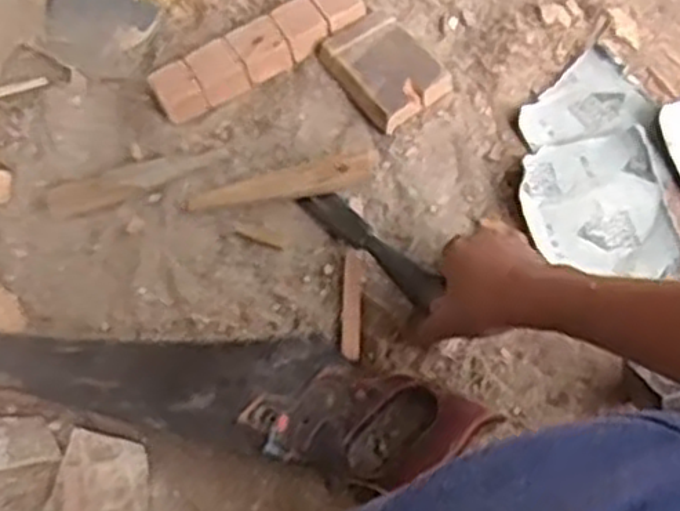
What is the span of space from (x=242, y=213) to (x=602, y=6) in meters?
0.367

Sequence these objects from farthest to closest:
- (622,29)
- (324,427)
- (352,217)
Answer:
(622,29) > (352,217) > (324,427)

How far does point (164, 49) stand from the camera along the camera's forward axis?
808 millimetres

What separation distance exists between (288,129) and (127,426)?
266mm

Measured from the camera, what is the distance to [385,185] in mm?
749

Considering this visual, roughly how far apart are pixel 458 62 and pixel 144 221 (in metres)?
0.293

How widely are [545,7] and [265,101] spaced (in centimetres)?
25.6

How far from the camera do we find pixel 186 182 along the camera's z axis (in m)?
0.756

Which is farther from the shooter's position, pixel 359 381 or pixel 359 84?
pixel 359 84

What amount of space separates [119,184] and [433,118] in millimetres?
260

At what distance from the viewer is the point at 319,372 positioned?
2.137 ft

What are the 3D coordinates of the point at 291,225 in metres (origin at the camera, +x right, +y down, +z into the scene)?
(-0.038, -0.023, 0.744)

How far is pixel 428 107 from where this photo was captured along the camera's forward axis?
2.555ft

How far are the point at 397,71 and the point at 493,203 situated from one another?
0.442ft

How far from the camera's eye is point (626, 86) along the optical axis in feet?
2.526

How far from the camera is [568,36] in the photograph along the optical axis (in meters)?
0.798

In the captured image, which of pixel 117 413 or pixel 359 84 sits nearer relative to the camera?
pixel 117 413

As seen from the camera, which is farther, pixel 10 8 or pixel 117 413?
pixel 10 8

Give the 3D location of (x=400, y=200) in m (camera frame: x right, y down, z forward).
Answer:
(0.048, -0.043, 0.747)

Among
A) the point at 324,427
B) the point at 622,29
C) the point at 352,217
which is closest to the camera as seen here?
the point at 324,427

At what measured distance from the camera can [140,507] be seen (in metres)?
0.648

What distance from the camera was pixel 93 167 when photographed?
773 mm

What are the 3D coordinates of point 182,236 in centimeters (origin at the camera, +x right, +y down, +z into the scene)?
(-12.4, -1.5, 75.2)
